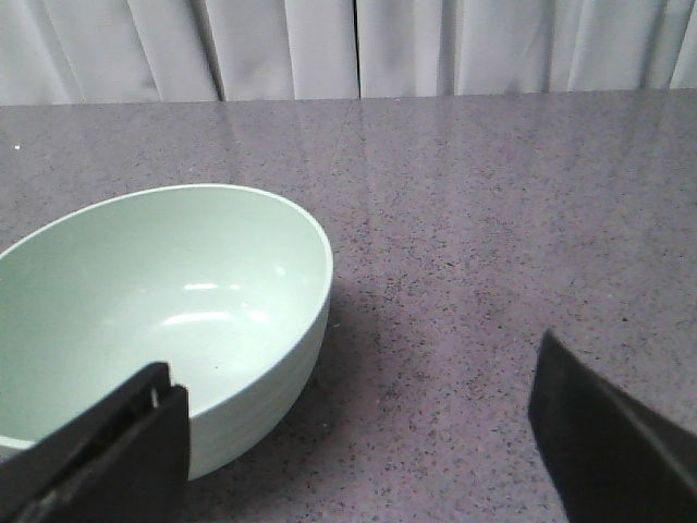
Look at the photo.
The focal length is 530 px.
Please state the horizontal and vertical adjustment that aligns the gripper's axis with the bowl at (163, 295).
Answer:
Left 5.2 inches; down 3.6 inches.
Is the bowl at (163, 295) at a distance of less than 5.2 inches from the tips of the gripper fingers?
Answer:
Nope.
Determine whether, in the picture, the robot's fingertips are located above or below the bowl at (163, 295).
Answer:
Below.
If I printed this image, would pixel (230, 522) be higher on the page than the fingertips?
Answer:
Nope.
